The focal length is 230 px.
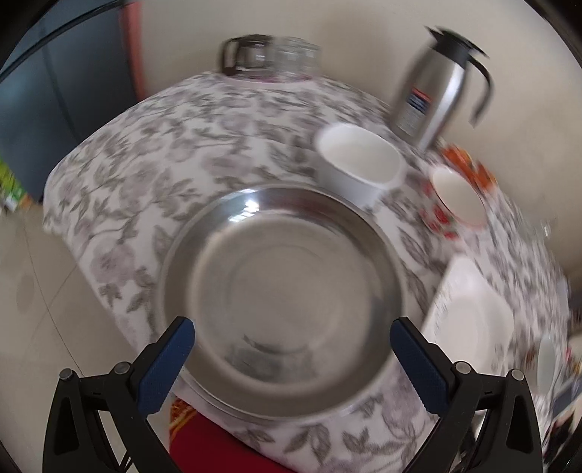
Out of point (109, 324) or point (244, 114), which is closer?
point (109, 324)

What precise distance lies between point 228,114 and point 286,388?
1.370ft

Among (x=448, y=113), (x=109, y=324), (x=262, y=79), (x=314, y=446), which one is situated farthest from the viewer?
(x=262, y=79)

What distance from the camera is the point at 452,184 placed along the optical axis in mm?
294

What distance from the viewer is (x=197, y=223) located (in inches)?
8.43

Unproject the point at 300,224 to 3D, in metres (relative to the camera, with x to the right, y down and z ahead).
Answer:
(0.010, -0.014, 0.262)

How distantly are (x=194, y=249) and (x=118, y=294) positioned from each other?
0.339 ft

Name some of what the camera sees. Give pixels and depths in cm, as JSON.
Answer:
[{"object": "steel pan", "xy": [283, 299], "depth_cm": 21.6}]

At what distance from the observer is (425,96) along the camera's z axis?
313 millimetres

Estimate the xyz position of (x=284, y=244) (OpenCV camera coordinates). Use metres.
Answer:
(-0.007, 0.009, 0.247)

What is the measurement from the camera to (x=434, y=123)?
0.35 metres

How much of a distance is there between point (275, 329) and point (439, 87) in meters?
0.47

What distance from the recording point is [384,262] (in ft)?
0.74

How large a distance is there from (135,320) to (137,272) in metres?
0.05

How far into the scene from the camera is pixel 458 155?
0.36m

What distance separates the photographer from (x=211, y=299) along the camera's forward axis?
8.10 inches

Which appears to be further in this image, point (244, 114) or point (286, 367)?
point (244, 114)

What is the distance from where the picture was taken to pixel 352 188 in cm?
24.6
